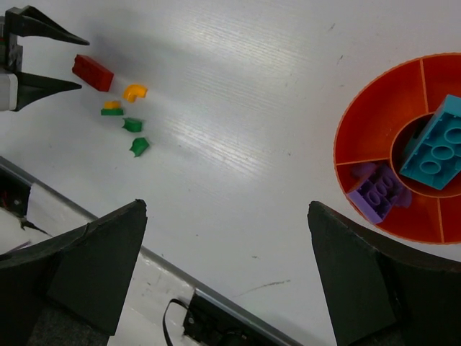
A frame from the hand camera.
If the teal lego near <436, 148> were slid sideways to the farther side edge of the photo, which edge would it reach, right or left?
left

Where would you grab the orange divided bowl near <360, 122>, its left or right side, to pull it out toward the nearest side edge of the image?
right

